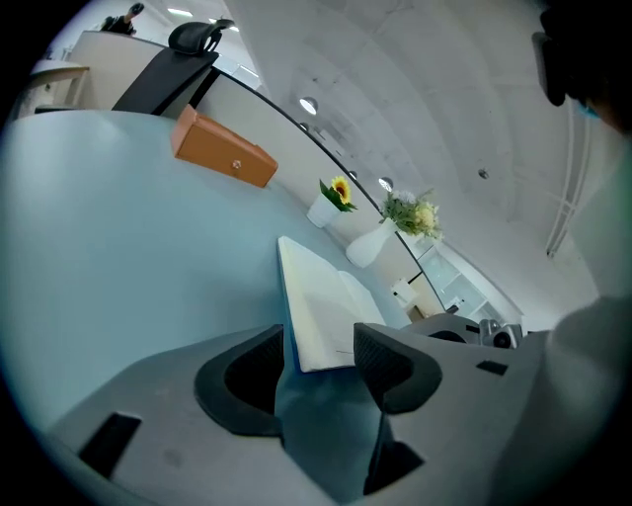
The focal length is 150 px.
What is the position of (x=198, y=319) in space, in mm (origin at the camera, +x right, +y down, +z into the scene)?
(-83, 47, 81)

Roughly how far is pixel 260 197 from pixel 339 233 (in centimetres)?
50.1

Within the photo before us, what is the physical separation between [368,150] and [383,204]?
5.588 m

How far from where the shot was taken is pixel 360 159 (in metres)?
5.031

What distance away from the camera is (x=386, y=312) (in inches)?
15.84

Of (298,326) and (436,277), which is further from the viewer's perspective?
(436,277)

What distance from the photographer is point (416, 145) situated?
300.6cm

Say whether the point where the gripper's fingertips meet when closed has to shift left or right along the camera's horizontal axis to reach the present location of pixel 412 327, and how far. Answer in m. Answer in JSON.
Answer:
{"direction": "right", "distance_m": 0.081}

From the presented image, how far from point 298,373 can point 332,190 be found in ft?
1.522

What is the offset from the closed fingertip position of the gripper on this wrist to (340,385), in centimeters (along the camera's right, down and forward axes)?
(1.3, 8.0, 0.8)

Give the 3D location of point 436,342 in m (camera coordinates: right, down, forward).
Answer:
(0.055, 0.042, 0.052)

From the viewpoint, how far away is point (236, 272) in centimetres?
13.7

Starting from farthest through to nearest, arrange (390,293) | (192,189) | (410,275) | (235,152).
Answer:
(410,275) → (390,293) → (235,152) → (192,189)

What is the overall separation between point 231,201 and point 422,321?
12.11 inches

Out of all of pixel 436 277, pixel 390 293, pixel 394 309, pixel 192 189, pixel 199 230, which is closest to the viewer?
pixel 199 230

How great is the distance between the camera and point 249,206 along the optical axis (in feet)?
0.834

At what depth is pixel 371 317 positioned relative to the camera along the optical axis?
270mm

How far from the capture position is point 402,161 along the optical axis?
3.885 m

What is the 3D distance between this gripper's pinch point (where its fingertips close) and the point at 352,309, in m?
0.079

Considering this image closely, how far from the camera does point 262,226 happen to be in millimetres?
237

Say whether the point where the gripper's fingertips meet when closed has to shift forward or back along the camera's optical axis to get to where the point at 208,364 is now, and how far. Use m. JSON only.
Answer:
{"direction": "back", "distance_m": 0.069}

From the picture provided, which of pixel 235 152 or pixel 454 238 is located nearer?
pixel 235 152

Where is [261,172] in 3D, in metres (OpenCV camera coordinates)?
(-0.147, -0.202, 0.337)

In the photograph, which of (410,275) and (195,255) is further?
(410,275)

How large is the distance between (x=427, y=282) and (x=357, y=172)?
5.077 m

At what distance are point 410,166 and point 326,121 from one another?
3.395 m

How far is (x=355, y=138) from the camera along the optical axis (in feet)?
14.754
